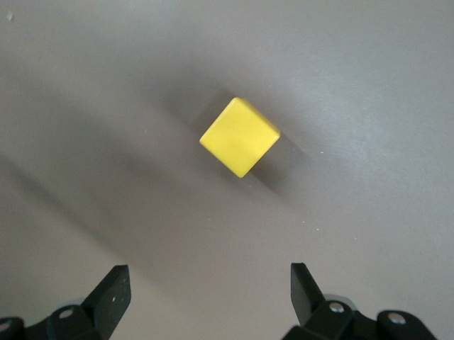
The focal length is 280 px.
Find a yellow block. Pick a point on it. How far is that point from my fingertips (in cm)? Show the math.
Where the fingertips would meet: at (210, 270), depth ~ 16.4 cm
Yellow block: at (240, 136), depth ~ 23.4 cm
Ahead = object depth - fingertip depth = 23.4 - 16.4 = 7.0 cm
Right of the fingertips ~ 2.0 cm
Down from the fingertips ~ -8.9 cm
Distance = sqrt(ahead**2 + right**2 + down**2) = sqrt(7.0**2 + 2.0**2 + (-8.9)**2) = 11.5 cm
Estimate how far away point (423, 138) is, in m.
0.251
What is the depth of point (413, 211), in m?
0.265
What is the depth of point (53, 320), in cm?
10.1
